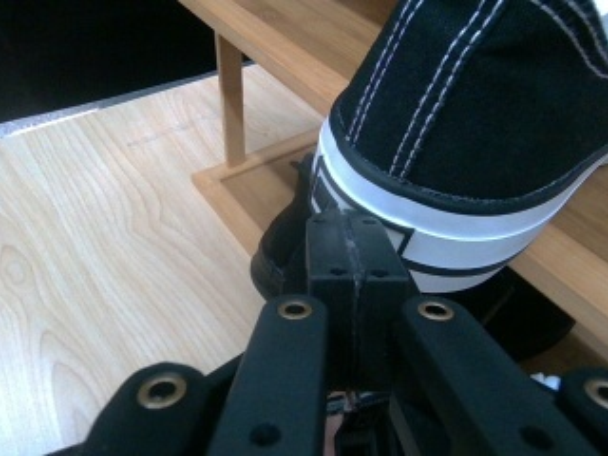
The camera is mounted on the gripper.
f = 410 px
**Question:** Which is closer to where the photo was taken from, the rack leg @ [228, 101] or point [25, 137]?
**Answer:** the rack leg @ [228, 101]

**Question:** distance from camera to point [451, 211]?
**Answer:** 13.0 centimeters

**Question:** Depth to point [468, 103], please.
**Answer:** 11.7 centimeters

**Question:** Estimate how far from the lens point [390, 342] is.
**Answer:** 8.0 centimeters

